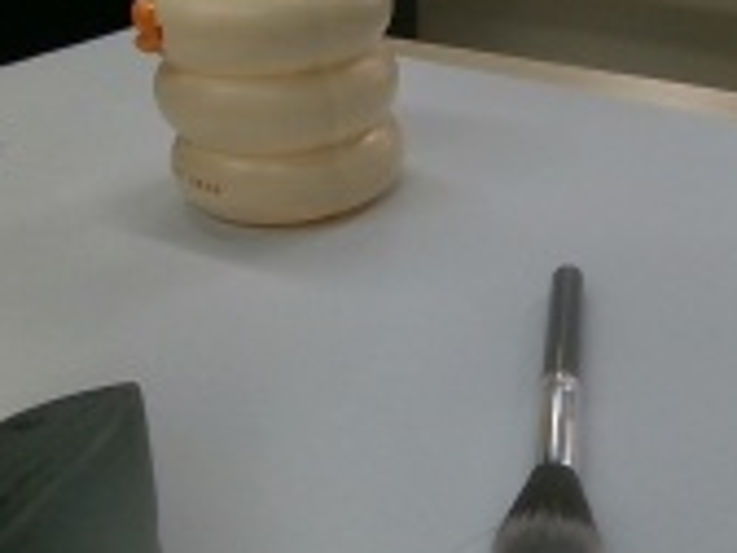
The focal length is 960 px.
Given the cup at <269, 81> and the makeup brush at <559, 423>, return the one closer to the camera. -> the makeup brush
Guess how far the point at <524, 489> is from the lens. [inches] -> ~9.4 inches
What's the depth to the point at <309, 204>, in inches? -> ~16.2 inches
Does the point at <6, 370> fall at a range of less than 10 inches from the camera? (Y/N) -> N
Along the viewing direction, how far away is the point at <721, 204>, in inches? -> ~15.6 inches
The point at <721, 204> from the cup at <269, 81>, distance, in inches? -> ~7.6 inches
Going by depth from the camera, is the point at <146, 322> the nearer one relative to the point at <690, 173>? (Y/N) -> Y
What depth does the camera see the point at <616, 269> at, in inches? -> ~14.0 inches
